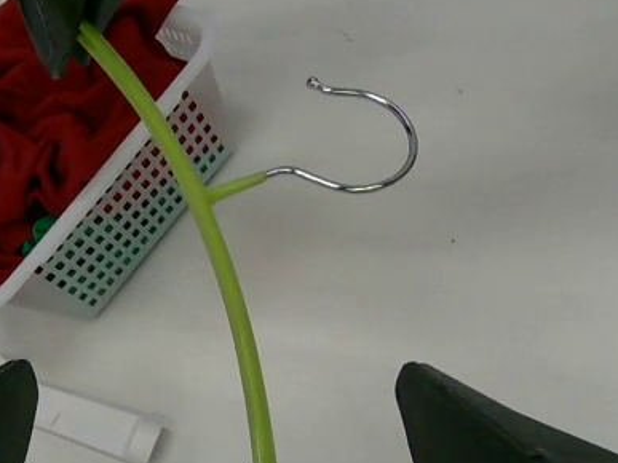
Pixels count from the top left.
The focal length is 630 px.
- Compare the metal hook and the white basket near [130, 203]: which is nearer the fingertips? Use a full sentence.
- From the fingertips, the nearer of the metal hook and the white basket is the white basket.
